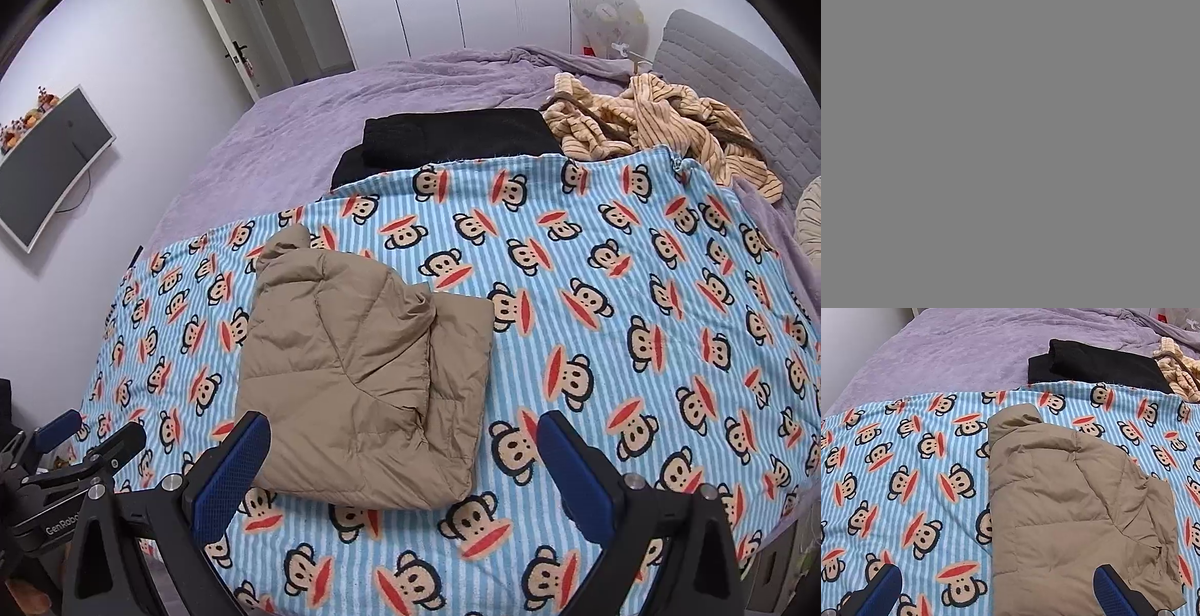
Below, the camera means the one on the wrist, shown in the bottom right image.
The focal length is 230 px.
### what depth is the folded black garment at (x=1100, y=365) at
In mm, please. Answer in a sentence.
Seen from the camera, the folded black garment at (x=1100, y=365) lies at a depth of 628 millimeters.

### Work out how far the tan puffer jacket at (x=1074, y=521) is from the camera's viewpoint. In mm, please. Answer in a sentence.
The tan puffer jacket at (x=1074, y=521) lies at roughly 284 millimeters from the camera.

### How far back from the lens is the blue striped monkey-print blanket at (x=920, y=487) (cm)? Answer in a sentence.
The depth of the blue striped monkey-print blanket at (x=920, y=487) is 43.4 centimeters.

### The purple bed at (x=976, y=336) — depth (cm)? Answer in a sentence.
Along the camera's viewing axis, the purple bed at (x=976, y=336) is 87.4 centimeters out.

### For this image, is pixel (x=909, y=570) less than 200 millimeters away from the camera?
No

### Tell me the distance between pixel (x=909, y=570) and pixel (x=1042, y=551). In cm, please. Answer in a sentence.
The real-world distance between pixel (x=909, y=570) and pixel (x=1042, y=551) is approximately 23.5 centimeters.

